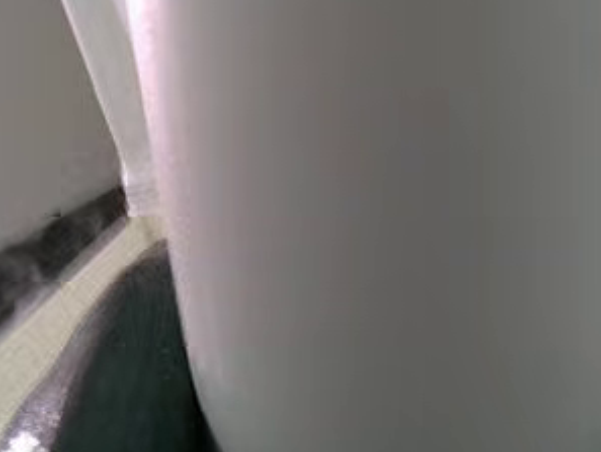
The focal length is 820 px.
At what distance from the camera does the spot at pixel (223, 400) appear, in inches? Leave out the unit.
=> 2.4
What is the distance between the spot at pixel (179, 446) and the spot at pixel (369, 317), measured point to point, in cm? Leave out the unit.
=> 1.7
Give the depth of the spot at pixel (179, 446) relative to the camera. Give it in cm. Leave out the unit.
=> 5.9
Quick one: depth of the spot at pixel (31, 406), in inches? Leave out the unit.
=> 2.4
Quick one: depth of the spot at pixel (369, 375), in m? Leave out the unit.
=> 0.056
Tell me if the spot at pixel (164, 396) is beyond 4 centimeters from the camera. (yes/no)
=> yes
